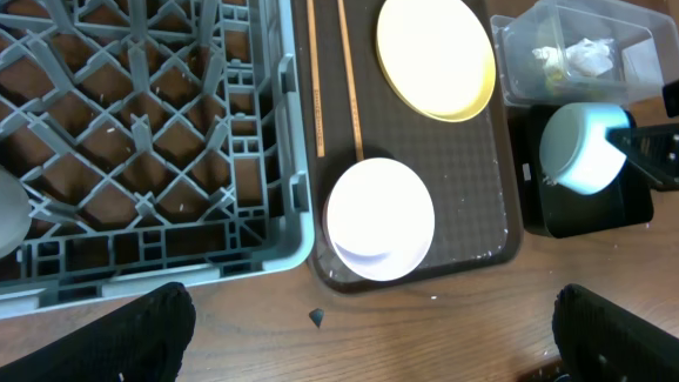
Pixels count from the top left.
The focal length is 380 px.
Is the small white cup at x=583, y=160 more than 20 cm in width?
No.
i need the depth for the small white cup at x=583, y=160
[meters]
Approximately 0.430 m.
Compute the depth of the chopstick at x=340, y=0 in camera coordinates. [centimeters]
Approximately 44.7 cm.
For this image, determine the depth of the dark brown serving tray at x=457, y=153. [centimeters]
Approximately 49.5 cm.
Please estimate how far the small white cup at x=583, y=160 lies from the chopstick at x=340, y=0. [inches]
Approximately 13.2 in.
